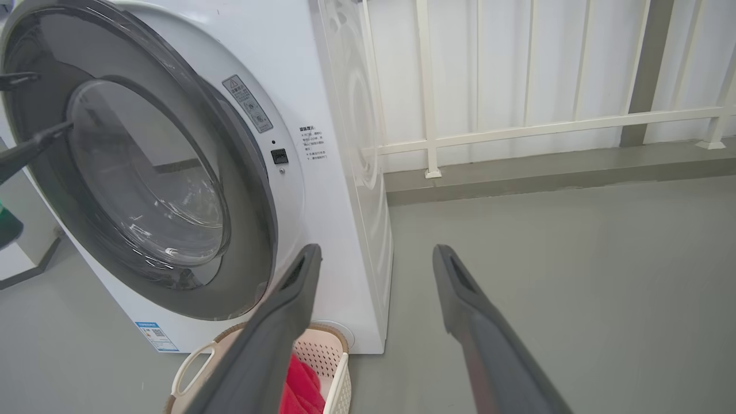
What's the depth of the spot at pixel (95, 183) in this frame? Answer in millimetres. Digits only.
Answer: 492
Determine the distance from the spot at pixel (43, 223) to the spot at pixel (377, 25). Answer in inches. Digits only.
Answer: 79.4
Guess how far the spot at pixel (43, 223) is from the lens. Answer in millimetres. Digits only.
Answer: 1490
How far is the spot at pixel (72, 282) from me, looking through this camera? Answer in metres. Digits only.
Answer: 1.193
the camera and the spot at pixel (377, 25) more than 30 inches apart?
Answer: yes
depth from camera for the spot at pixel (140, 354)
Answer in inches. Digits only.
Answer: 30.3
